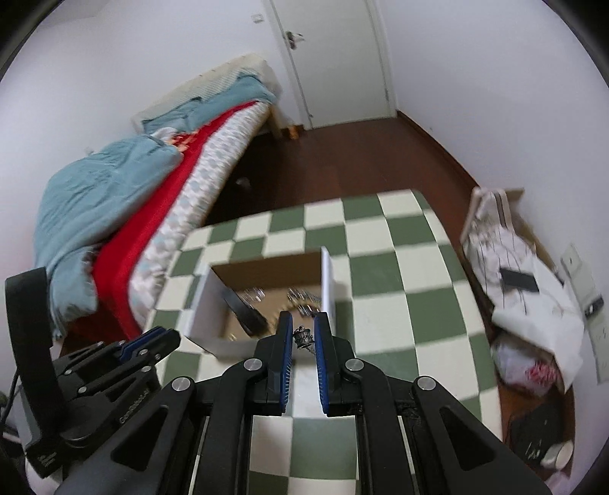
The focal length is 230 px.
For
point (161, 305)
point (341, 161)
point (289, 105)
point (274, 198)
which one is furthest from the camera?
point (289, 105)

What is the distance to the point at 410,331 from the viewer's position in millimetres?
270

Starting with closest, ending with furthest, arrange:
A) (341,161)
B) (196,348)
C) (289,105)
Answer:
(196,348) → (341,161) → (289,105)

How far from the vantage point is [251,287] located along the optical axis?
1.227ft

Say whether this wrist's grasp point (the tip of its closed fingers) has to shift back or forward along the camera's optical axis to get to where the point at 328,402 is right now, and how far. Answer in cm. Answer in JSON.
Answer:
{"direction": "back", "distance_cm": 6.6}

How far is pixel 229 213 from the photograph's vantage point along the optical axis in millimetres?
1408

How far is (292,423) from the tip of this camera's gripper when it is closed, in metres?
0.191

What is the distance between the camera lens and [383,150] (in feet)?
4.885

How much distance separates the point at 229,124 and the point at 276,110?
39.90 inches

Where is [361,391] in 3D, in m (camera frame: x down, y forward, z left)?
(0.041, 0.062, -0.018)

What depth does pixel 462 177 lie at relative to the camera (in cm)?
107.2

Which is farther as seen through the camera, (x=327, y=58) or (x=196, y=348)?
(x=327, y=58)

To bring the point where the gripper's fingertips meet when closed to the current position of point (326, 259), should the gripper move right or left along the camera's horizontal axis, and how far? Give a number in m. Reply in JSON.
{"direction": "right", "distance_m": 0.028}

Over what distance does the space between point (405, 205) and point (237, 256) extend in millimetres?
344

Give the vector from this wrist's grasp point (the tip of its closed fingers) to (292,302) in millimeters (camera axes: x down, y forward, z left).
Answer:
(27, 211, 16)

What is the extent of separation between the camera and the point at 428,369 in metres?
0.231

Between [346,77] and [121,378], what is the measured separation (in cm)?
239.5

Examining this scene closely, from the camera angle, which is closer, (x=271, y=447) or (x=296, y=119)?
(x=271, y=447)

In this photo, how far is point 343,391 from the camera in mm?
67

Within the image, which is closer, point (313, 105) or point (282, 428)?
point (282, 428)

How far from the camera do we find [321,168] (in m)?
1.498

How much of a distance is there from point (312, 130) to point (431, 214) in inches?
81.57

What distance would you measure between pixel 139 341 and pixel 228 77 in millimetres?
2302

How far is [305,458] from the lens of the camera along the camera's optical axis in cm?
19.8

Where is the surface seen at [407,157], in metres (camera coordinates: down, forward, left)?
(-0.680, 1.367, -0.707)

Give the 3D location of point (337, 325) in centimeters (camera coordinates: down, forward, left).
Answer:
(9.0, 30.5, -4.6)

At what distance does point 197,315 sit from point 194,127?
1.817m
